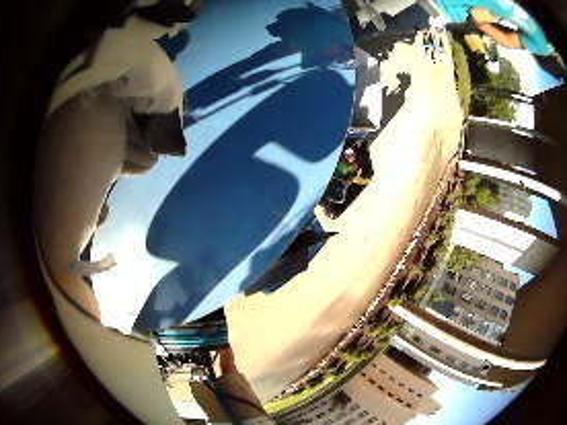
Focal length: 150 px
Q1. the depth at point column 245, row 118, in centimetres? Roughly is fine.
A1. 20 cm.

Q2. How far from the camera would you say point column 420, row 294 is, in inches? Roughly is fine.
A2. 142 in.

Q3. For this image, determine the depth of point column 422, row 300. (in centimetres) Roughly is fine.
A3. 348 cm.

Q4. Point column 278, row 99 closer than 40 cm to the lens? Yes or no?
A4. Yes.

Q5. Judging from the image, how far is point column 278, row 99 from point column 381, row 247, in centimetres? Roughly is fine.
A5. 278 cm.

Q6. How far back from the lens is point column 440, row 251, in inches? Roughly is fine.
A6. 133 in.

